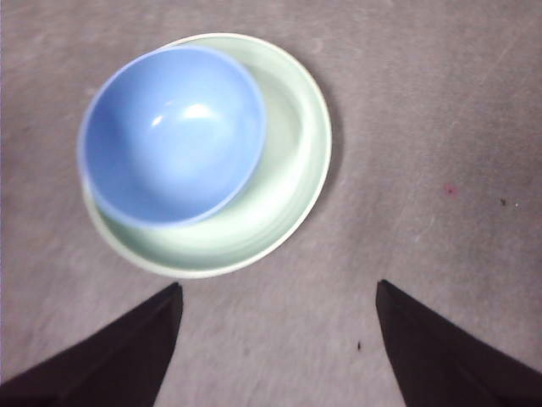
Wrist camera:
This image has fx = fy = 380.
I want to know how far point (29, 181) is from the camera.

Somewhere near 34.2 cm.

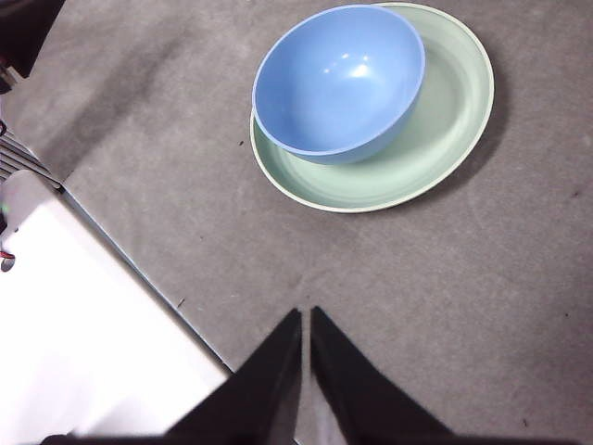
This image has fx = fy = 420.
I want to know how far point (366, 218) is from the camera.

Somewhere near 33.2 cm.

